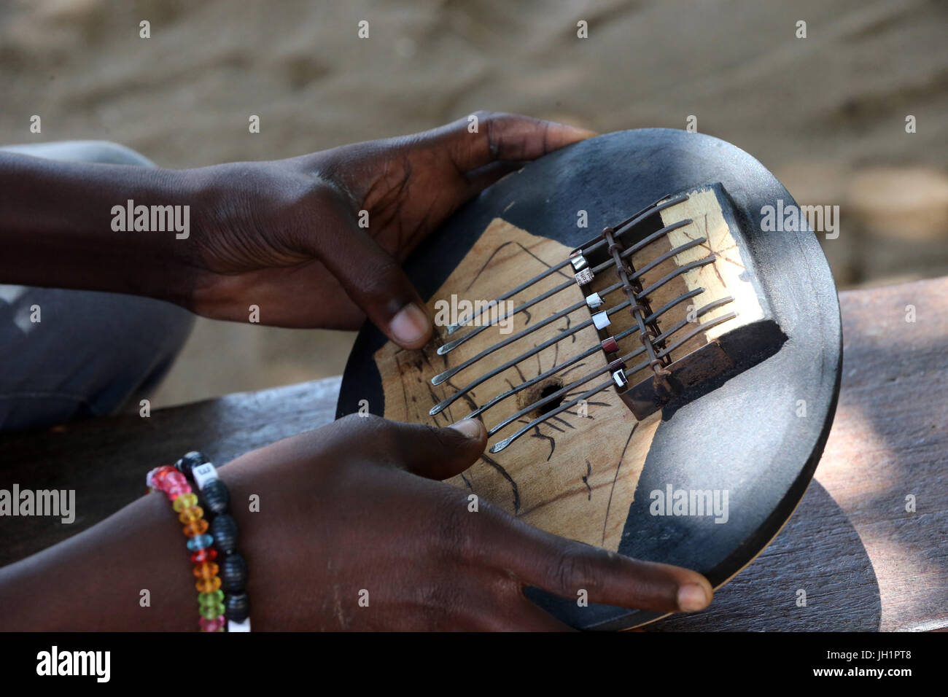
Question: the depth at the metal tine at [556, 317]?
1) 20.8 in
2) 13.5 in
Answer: 1

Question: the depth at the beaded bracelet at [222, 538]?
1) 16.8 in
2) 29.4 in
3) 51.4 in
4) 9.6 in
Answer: 1

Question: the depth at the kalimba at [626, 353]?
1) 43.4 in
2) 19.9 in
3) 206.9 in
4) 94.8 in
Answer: 2

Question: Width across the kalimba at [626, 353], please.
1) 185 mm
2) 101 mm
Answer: 1

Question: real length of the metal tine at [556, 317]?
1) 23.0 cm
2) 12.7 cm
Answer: 2

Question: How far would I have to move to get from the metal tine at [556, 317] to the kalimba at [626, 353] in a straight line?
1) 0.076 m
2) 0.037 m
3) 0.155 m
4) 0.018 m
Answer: 2

